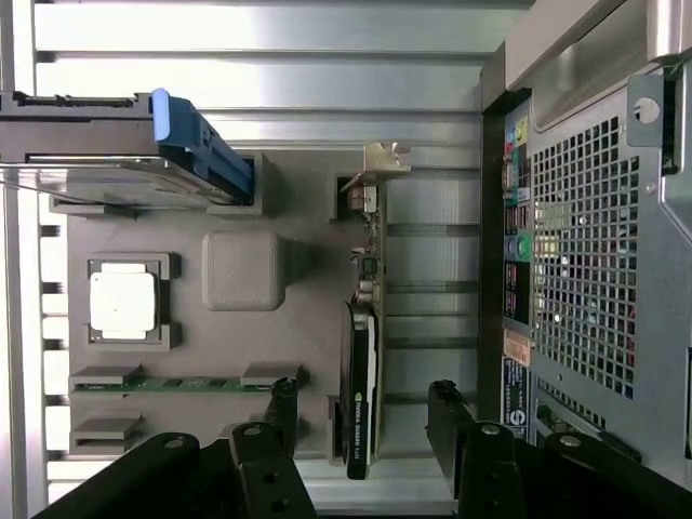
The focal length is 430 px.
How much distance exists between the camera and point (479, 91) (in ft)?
0.96

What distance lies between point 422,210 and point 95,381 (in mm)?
240

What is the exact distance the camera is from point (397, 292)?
0.982ft

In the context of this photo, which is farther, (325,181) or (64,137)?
(325,181)

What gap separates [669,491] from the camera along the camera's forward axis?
0.08 metres

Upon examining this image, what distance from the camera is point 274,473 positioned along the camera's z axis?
0.08 m

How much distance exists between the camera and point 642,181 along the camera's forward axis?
0.498 ft

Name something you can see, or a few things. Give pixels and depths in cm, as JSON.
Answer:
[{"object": "chip", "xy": [124, 300], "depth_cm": 27.3}, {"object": "computer case", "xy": [584, 249], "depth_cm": 18.9}, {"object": "gpu", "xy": [359, 369], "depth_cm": 21.8}, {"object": "silvery bracket", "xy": [384, 162], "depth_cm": 17.0}, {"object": "blue carrier", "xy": [200, 146], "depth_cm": 15.4}, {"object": "tray", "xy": [243, 336], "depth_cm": 29.2}]

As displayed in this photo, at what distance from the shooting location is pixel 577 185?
0.638 feet

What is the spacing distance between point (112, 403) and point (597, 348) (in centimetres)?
29.4

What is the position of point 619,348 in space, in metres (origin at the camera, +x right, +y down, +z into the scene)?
(0.107, 0.033, 0.165)

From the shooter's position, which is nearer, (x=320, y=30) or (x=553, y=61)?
(x=553, y=61)

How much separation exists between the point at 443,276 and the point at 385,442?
0.13 meters

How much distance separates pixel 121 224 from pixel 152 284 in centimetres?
5.0

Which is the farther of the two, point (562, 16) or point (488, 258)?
point (488, 258)

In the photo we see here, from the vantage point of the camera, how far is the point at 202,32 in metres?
0.29

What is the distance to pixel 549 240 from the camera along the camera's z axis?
22.1 cm

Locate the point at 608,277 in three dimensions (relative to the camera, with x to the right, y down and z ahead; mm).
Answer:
(108, 5, 173)
